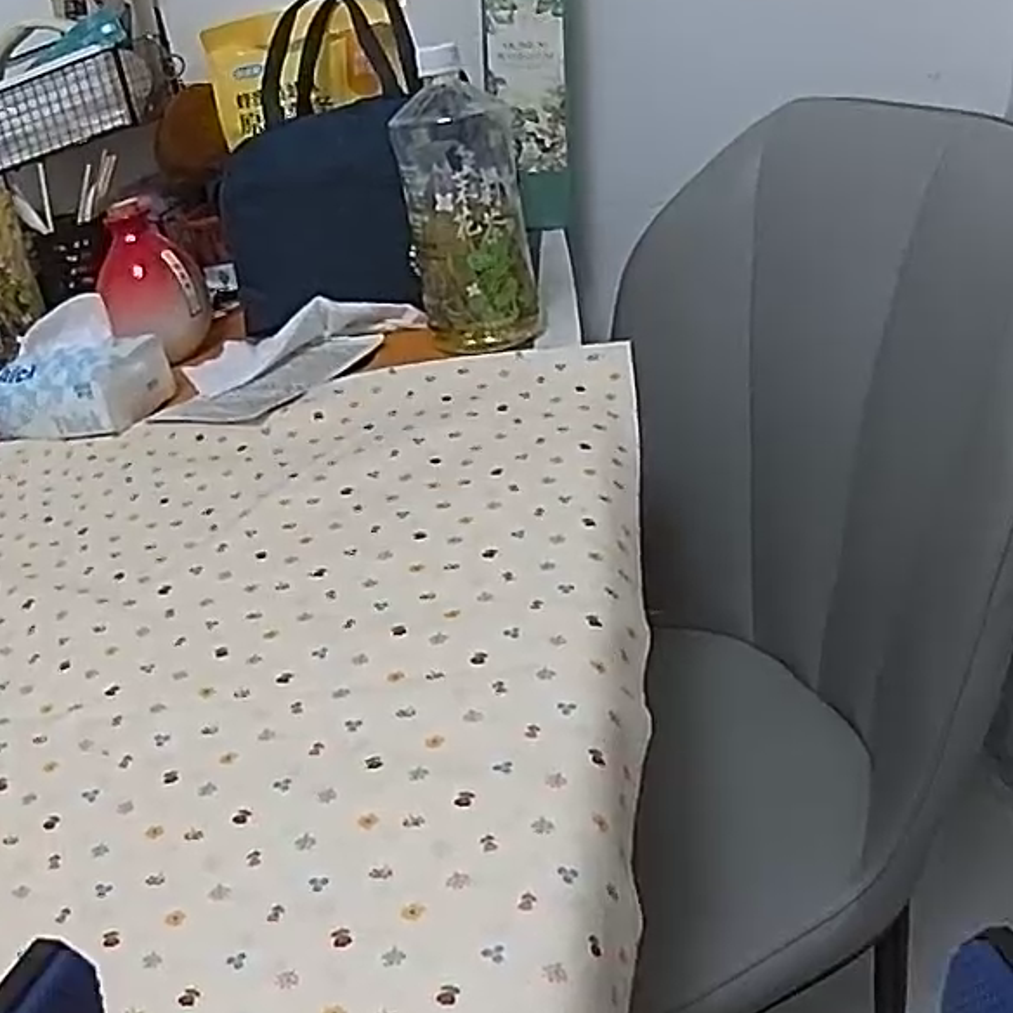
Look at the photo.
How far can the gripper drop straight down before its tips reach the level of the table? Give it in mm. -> 172 millimetres
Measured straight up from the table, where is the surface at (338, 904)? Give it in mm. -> 0 millimetres
